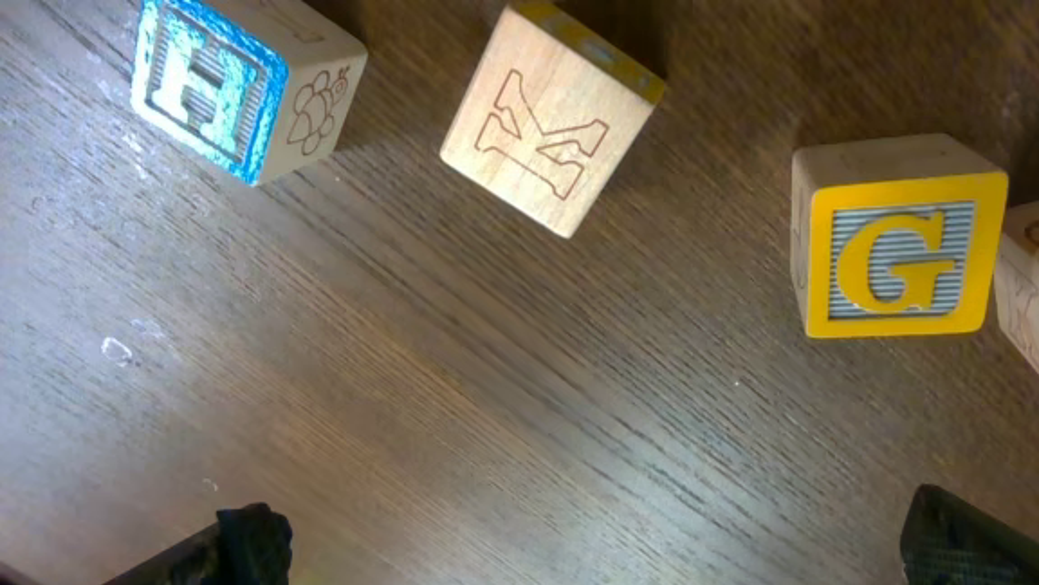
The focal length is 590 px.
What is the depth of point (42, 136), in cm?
16.5
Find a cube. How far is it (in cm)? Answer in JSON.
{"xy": [899, 197], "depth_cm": 10.0}
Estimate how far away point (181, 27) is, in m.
0.110
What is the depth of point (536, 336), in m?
0.163
